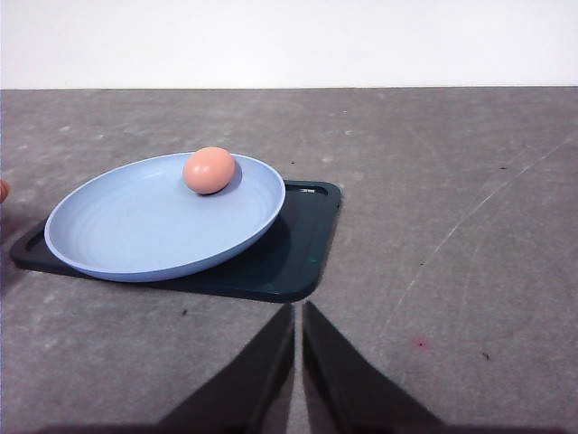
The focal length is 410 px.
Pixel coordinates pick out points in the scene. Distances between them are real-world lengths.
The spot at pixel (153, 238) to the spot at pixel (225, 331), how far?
~12.4 cm.
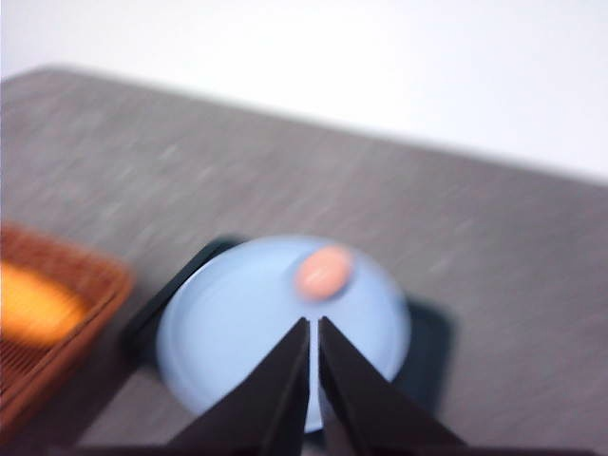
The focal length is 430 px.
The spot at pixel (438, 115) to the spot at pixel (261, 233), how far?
~35.5 cm.
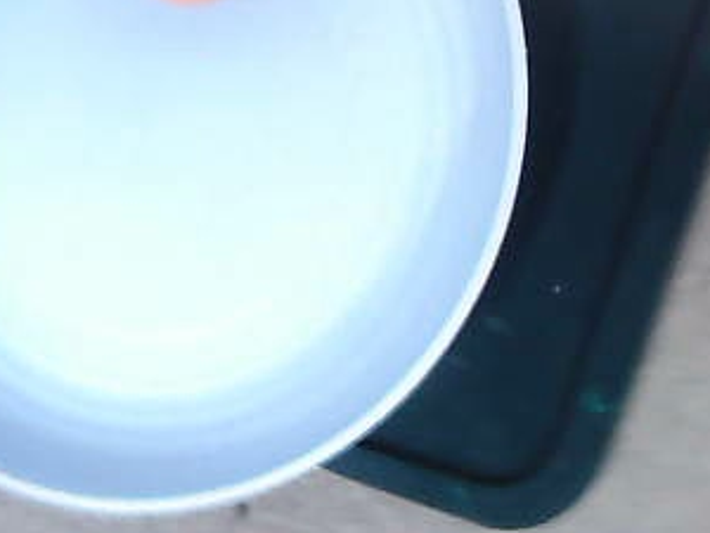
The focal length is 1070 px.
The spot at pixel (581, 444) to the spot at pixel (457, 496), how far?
~3.5 cm.
